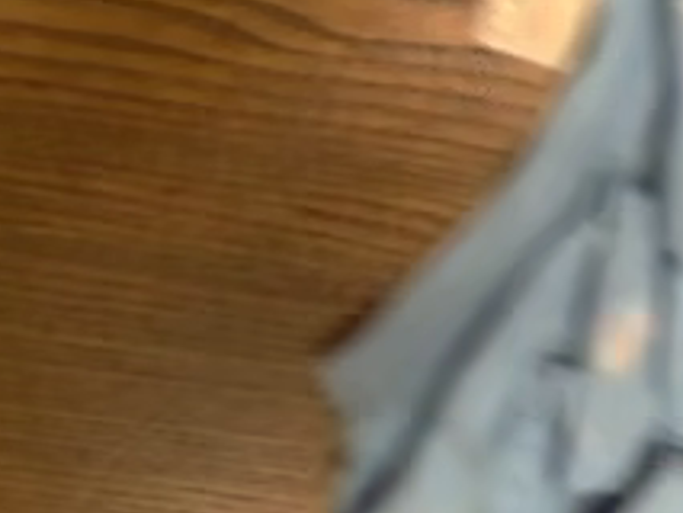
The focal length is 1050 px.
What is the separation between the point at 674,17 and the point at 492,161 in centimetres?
5.5

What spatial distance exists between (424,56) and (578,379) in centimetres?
9.4

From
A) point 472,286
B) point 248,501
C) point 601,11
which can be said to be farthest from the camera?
point 248,501

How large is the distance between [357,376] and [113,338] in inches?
2.53

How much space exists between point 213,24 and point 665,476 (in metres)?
0.167

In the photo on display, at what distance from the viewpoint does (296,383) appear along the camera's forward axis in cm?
27.7

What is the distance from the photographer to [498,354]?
10.67 inches

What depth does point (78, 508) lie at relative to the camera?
0.291 metres

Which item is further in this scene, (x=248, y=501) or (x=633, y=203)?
(x=248, y=501)

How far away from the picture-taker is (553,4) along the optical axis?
246mm

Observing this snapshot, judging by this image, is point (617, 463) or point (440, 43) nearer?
point (440, 43)

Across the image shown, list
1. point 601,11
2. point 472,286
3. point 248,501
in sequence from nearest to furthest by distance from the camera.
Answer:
point 601,11, point 472,286, point 248,501

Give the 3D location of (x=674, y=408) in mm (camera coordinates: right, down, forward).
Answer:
(89, 41, 272)

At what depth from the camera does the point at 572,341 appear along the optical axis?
0.268 m

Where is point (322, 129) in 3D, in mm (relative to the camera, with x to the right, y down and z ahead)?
(-4, -31, 258)

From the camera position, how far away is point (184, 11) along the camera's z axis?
252 millimetres

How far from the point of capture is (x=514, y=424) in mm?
276

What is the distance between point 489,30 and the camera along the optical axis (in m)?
0.248

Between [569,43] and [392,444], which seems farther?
[392,444]

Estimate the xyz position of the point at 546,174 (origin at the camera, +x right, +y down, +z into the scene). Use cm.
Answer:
(5.1, -2.0, 25.7)

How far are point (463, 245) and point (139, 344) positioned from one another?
8.8 centimetres

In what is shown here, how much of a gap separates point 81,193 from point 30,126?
0.066 feet

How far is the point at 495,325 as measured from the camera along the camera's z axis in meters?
0.269
